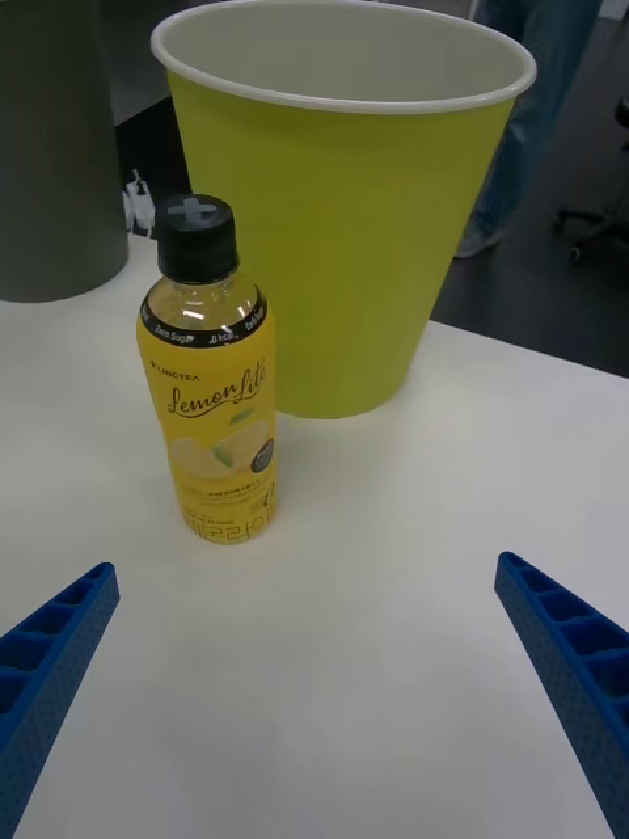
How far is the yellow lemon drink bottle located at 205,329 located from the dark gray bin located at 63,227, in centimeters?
~31.4cm
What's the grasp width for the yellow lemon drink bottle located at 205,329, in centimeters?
~5.6cm
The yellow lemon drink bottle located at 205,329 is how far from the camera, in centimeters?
~20.6cm
